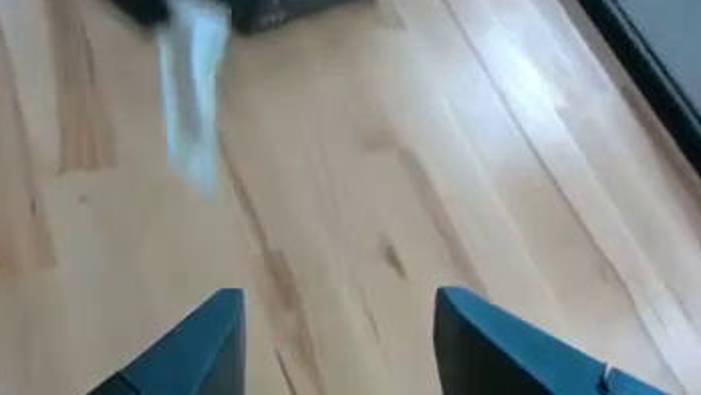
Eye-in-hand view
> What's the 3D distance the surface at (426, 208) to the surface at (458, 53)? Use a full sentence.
A straight line from the surface at (426, 208) to the surface at (458, 53) would be 14.1 centimeters long.
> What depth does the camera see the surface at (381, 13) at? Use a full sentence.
Seen from the camera, the surface at (381, 13) lies at a depth of 47.0 centimeters.
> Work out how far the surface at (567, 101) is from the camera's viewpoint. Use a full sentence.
Along the camera's viewing axis, the surface at (567, 101) is 49.5 centimeters out.
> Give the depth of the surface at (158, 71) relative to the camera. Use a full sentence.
The photo places the surface at (158, 71) at a depth of 37.2 centimeters.
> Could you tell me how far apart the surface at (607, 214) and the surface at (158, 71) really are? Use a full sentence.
The surface at (607, 214) and the surface at (158, 71) sit about 30.1 centimeters from each other.
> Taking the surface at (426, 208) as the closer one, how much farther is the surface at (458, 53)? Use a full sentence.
From the camera, the surface at (458, 53) is more distant than the surface at (426, 208) by 8.4 centimeters.
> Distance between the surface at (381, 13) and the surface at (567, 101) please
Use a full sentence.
The estimated distance from the surface at (567, 101) to the surface at (381, 13) is 15.0 centimeters.
